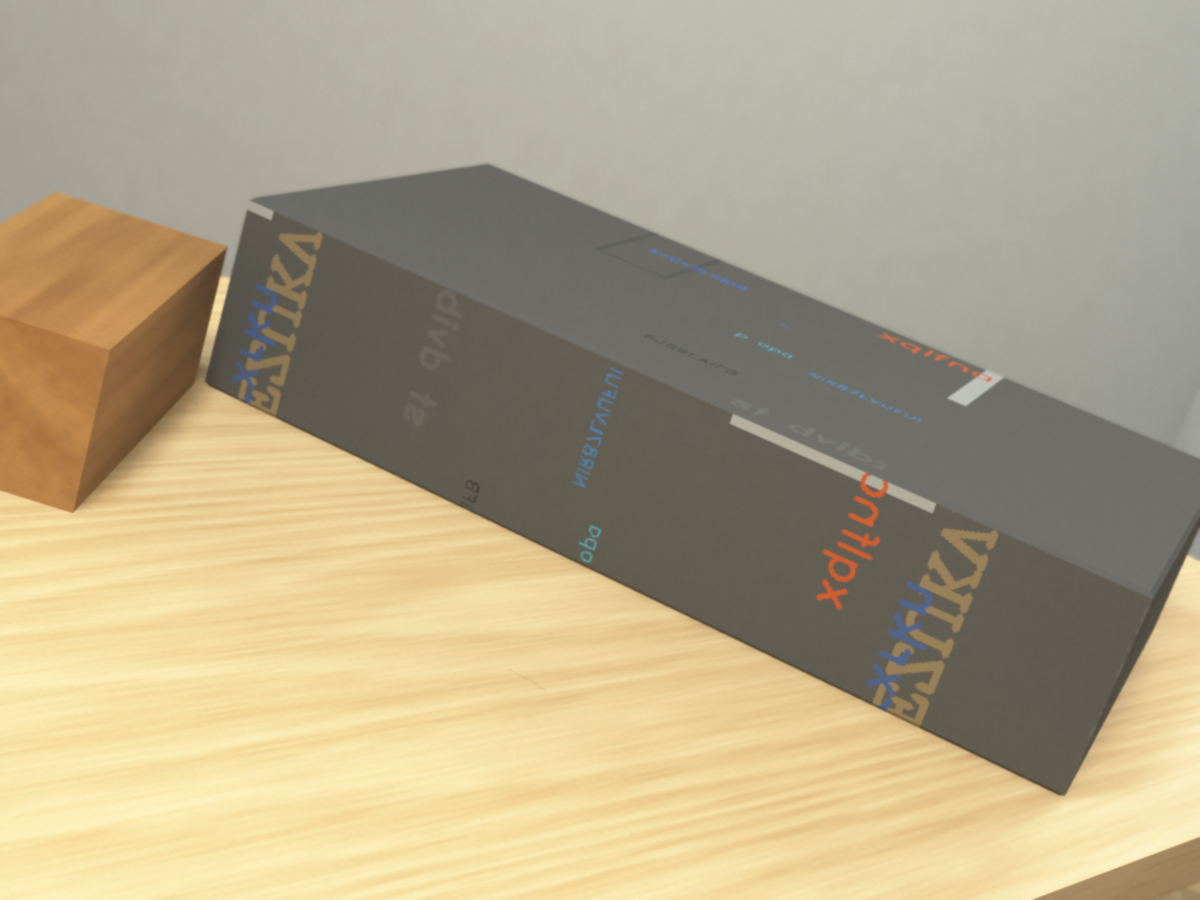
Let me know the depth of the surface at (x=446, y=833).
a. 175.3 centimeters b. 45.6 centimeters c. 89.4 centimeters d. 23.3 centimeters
d
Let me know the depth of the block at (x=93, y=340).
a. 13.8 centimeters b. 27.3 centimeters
b
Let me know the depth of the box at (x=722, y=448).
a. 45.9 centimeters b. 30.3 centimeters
b
